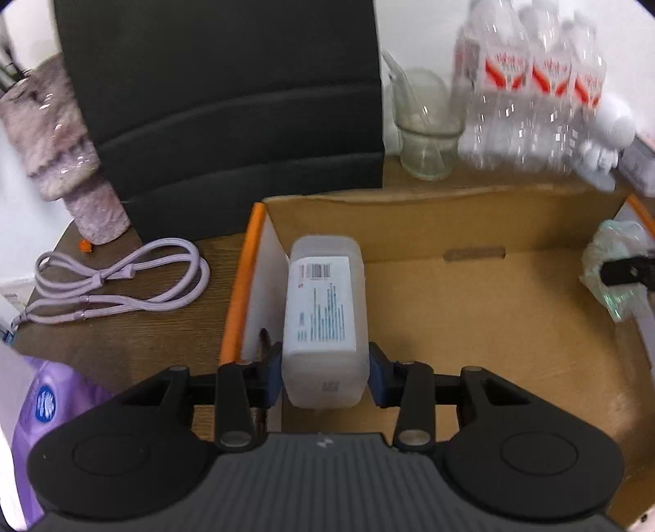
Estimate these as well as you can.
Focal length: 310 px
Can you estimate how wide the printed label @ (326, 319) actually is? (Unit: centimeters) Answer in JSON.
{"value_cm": 3.0}

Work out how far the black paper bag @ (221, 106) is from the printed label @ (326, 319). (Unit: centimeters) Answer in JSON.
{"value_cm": 17.9}

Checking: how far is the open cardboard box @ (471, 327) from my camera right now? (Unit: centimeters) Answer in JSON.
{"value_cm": 19.5}

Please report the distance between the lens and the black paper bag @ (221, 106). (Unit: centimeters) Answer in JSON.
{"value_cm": 19.7}

